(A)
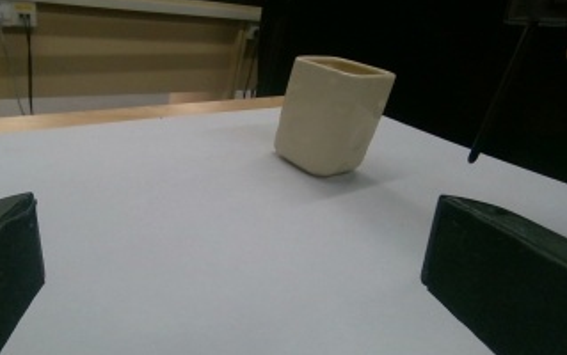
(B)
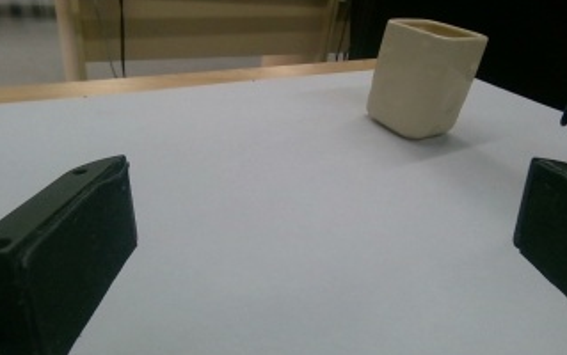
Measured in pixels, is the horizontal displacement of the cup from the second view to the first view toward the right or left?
left
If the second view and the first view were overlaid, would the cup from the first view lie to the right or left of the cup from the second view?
left
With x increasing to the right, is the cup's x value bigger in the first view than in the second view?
no
